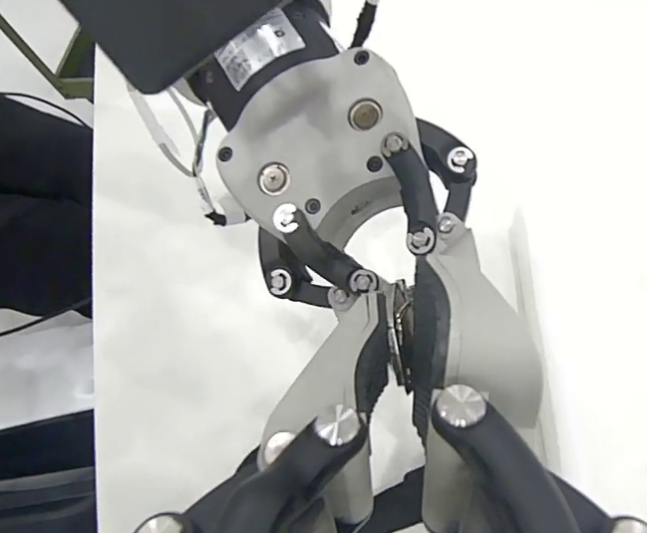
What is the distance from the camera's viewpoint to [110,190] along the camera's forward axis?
1.506ft

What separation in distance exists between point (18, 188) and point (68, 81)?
55.0cm

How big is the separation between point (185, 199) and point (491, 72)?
0.937ft

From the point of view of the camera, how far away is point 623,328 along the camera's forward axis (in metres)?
0.27

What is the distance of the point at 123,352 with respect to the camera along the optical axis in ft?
1.28

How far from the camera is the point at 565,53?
1.298ft

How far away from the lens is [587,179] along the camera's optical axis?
34.5cm

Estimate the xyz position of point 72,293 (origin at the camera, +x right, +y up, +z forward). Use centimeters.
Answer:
(-31.9, -3.8, 66.4)

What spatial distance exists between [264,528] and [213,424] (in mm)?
298

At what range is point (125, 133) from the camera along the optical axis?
0.48 meters

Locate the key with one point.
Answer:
(396, 325)

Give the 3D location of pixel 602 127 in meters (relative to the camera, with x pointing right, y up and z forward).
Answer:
(0.222, 0.115, 0.360)

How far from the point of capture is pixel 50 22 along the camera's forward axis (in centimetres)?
152.0

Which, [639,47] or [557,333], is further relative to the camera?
[639,47]

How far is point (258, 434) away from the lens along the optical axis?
33.7cm

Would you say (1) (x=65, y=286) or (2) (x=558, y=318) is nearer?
(2) (x=558, y=318)

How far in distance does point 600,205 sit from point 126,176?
1.294 ft

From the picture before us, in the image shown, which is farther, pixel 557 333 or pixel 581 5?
pixel 581 5
